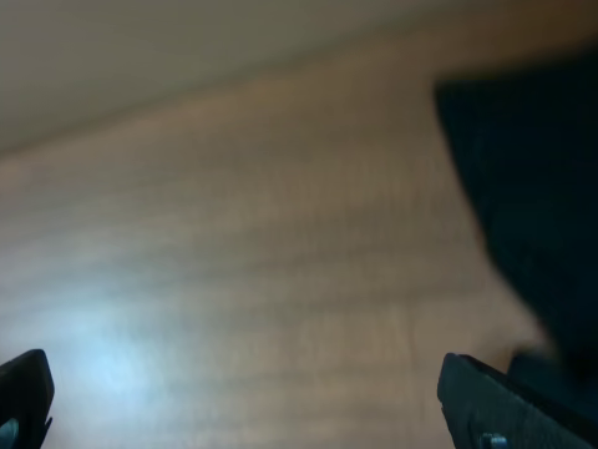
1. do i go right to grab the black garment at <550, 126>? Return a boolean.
True
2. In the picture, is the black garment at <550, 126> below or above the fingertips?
Above
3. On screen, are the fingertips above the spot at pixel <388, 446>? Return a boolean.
True
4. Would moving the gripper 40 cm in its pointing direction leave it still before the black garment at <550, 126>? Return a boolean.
False
